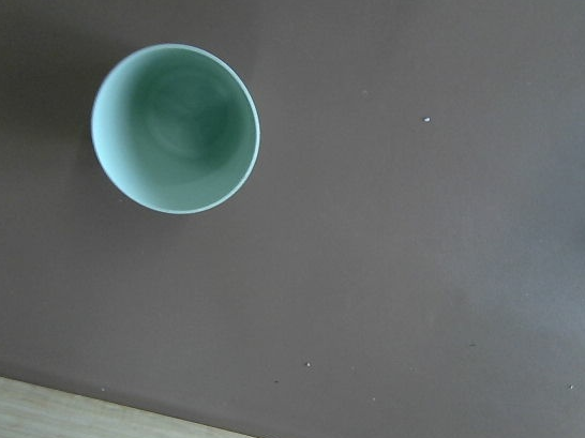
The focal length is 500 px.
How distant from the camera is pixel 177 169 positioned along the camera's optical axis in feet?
0.967

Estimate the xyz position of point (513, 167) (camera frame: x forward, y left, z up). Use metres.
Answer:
(0.343, -0.154, 0.036)

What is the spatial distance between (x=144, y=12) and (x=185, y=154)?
0.084 meters

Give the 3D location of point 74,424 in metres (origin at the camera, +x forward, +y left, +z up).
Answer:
(0.351, 0.155, -0.146)

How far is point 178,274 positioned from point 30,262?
0.312ft

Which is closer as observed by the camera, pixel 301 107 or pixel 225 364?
pixel 301 107

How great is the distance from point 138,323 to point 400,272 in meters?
0.190

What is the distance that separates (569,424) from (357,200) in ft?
0.956

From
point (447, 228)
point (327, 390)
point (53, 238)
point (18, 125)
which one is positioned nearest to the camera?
point (18, 125)

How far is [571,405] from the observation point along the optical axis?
16.55 inches

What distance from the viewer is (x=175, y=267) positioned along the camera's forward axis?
33.9 cm

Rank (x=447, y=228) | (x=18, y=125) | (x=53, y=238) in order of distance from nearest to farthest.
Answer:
(x=18, y=125)
(x=53, y=238)
(x=447, y=228)

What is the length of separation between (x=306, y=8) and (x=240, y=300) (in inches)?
7.77

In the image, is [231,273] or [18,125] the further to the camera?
[231,273]

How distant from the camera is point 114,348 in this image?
354mm

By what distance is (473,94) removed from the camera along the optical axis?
32.3 cm

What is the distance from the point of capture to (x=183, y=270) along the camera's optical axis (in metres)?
0.340

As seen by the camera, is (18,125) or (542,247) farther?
(542,247)

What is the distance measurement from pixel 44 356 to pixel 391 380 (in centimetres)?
25.9

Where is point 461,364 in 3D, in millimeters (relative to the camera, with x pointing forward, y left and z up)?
(393, -135, -117)

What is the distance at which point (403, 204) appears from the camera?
1.123ft

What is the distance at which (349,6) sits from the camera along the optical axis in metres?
0.298

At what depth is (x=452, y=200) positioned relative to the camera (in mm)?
346
